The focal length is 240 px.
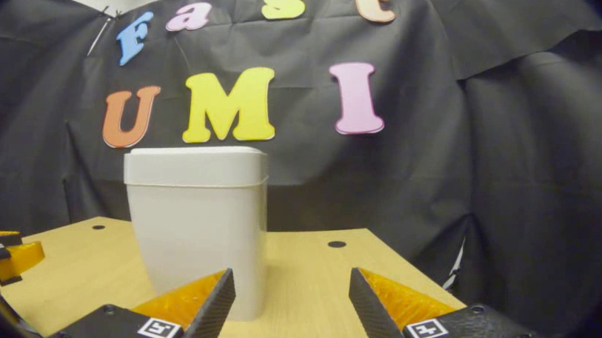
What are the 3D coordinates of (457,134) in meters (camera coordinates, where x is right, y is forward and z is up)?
(0.570, 0.720, 0.144)

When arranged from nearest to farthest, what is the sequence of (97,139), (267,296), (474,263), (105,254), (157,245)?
(157,245) < (267,296) < (105,254) < (474,263) < (97,139)

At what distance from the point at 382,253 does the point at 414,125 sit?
1.666 feet

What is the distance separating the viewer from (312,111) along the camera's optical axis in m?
0.78

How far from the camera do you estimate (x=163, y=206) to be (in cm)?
25.5

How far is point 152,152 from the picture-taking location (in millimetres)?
254

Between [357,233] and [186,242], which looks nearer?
[186,242]

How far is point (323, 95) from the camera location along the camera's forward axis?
0.78 meters

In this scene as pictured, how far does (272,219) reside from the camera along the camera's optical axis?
2.607ft

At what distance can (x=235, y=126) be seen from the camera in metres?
0.80

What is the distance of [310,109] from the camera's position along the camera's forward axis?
784 mm

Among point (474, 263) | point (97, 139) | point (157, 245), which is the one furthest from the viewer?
point (97, 139)

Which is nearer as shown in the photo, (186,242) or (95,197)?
(186,242)

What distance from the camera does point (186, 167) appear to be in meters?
0.26

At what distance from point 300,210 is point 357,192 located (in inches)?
8.06

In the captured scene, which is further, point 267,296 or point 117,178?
point 117,178

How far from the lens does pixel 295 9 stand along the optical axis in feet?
2.62

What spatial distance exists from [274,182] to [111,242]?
60.4 centimetres

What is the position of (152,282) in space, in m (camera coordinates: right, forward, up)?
(-0.220, 0.261, -0.192)

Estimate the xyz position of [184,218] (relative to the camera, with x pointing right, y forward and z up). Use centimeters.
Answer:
(-14.1, 25.9, -6.9)

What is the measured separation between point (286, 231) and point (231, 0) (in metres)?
1.18

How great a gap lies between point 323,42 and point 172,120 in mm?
680

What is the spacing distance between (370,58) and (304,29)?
30.2 centimetres
